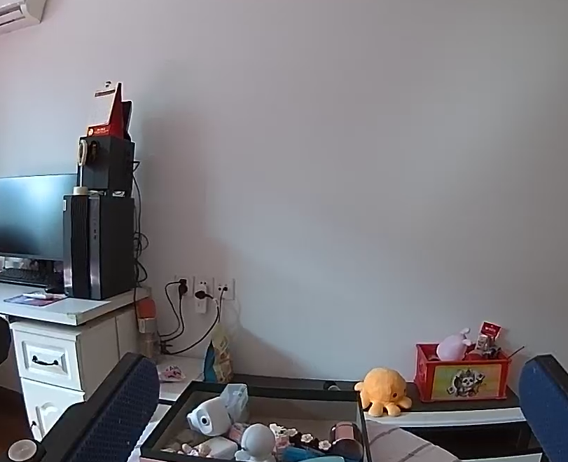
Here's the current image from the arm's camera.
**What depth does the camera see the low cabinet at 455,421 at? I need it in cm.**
123 cm

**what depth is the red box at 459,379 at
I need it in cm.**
138 cm

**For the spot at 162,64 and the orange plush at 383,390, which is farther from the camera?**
the spot at 162,64

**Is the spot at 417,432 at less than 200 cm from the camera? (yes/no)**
yes

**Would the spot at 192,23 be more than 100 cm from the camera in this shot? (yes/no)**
yes

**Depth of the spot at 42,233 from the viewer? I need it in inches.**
65 in

